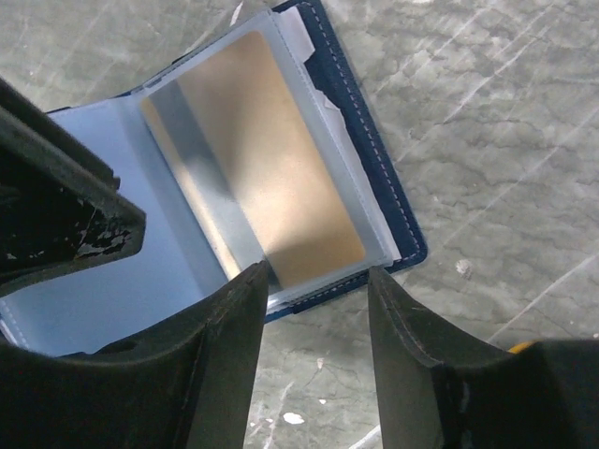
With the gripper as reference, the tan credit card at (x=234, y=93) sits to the left.
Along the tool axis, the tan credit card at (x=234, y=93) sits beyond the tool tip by 1.9 in.
